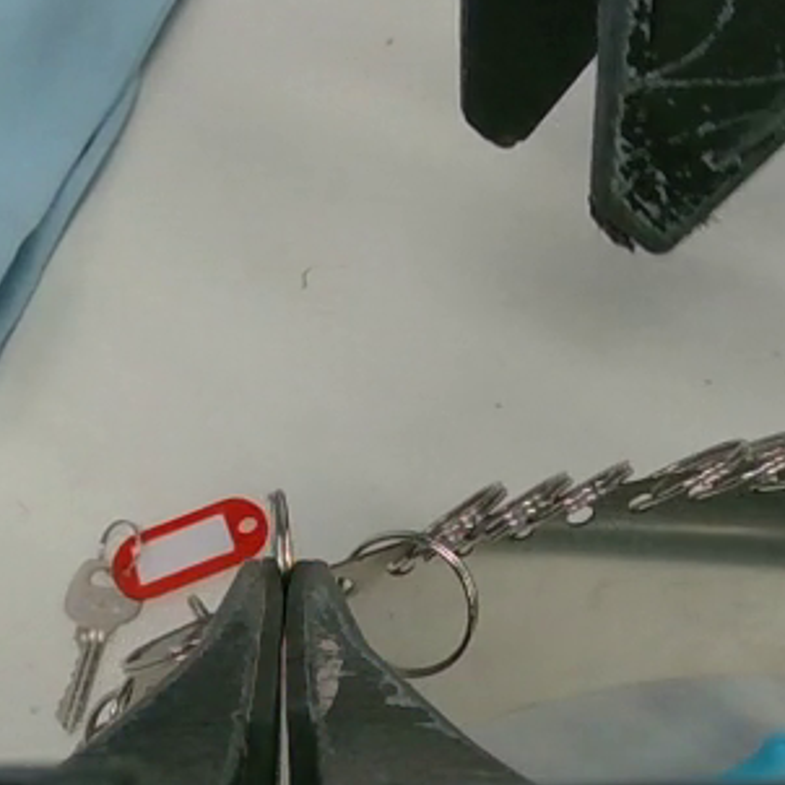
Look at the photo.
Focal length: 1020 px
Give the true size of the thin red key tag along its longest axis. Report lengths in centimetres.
4.9 cm.

